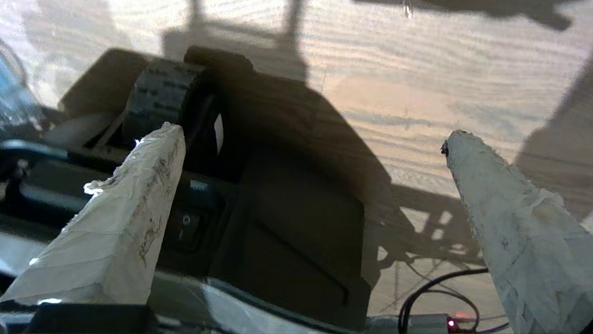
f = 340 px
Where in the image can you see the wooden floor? (x=426, y=75)
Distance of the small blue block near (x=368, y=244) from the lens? no small blue block in view
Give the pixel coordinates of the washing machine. washing machine not visible
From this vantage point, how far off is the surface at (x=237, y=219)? 0.246 meters
